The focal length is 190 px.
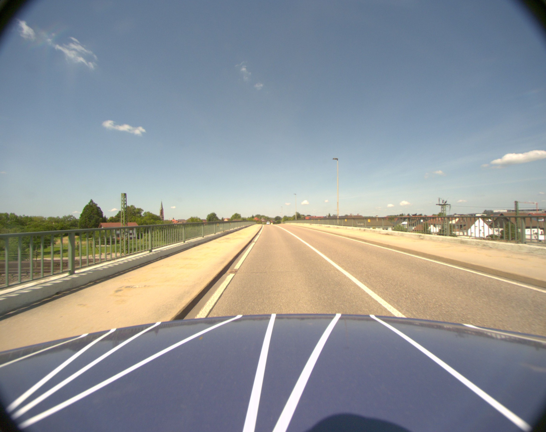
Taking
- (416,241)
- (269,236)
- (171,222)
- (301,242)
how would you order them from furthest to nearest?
(171,222) → (269,236) → (301,242) → (416,241)

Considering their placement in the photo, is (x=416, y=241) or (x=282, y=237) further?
(x=282, y=237)

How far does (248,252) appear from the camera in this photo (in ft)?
30.1

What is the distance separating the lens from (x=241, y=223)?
2696 centimetres

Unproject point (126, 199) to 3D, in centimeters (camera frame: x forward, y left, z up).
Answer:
(2329, 1792, 224)

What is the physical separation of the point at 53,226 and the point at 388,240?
288 feet

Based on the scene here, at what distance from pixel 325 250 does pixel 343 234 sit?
6.34 metres

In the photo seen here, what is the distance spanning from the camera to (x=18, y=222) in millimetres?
69421

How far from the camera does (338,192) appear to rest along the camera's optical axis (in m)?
23.3

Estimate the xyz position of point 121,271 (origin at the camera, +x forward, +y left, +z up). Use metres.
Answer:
(4.96, 3.94, -1.37)

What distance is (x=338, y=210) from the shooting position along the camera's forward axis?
23243 mm

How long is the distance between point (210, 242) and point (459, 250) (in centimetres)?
1189

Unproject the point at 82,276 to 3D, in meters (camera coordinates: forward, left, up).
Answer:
(4.27, 4.27, -1.30)

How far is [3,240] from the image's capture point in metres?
50.7

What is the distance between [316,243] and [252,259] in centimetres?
491

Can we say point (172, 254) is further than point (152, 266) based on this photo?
Yes

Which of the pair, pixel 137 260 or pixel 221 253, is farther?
pixel 221 253

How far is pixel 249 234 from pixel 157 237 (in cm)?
1124

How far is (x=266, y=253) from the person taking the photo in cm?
876

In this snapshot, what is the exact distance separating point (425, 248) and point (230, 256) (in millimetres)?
7875

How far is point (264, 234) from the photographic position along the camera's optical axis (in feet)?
63.1

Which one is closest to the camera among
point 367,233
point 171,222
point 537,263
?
point 537,263

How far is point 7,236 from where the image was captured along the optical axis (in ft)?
167
